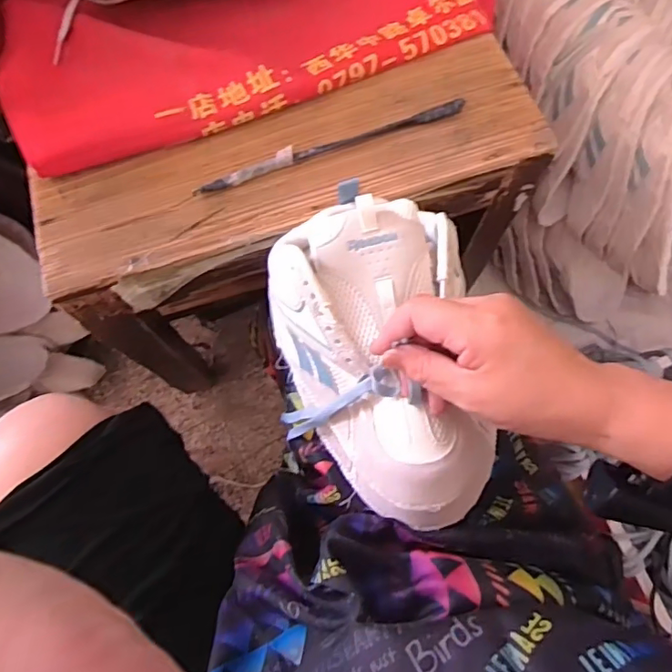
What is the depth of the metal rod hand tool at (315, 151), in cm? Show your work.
Edge pixels: (200, 187), (465, 101)
Physical size parallel to the image plane ≈ 22.6 cm
Size in the image = √((465 - 200)² + (187 - 101)²) = 279 px
Focal length ≈ 550 px
Depth = focal length × physical size / size in the image = 550 × 22.6 / 279 = 44.6 cm
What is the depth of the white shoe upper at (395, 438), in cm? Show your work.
Edge pixels: (354, 196), (420, 530)
Physical size parallel to the image plane ≈ 25.0 cm
Size in the image = √((420 - 354)² + (530 - 196)²) = 340 px
Depth = focal length × physical size / size in the image = 550 × 25.0 / 340 = 40.4 cm
